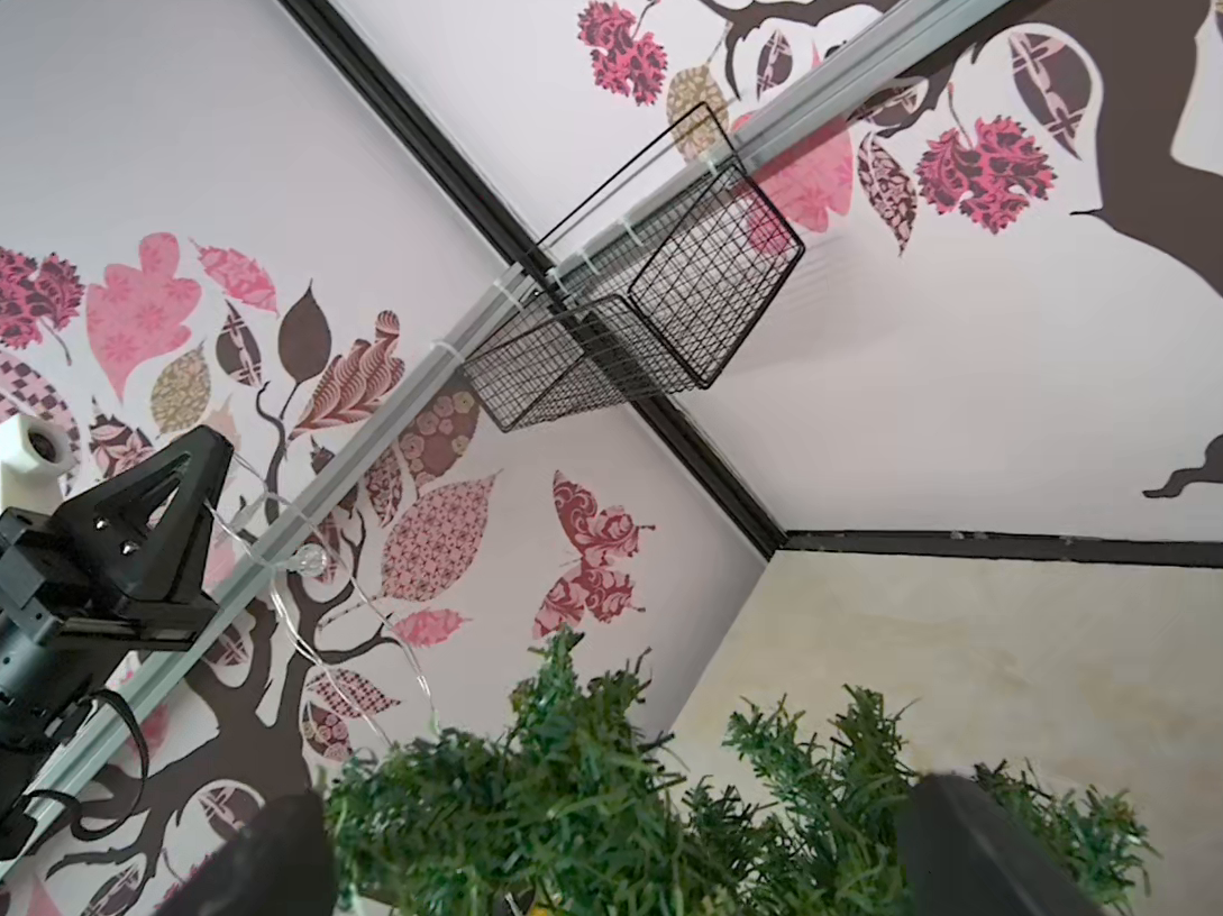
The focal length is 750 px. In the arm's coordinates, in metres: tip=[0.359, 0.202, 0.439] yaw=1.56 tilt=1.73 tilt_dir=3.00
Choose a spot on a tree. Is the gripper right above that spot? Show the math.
Tree: at (619, 871)
Going straight down, the gripper lands: below the image
Gap right in the image ~ -0.057 m
Gap up in the image ~ 0.080 m
Image right, in the arm's axes = (cos(yaw), sin(yaw)) = (cos(1.56), sin(1.56)) = (0.011, 1.000)
Image up, in the arm's axes = (-sin(yaw), cos(yaw)) = (-1.000, 0.011)
Move = gap right * image right + gap up * image up = -0.057 * (0.011, 1.000) + 0.080 * (-1.000, 0.011) = (-0.081, -0.056) m
Target = tip + move = (0.359, 0.202) + (-0.081, -0.056) = (0.278, 0.146) m
Distance to move = sqrt((-0.081)**2 + (-0.056)**2) = 0.098 m
Lined up (within 0.02 m)? 0.098 >= 0.02, so no
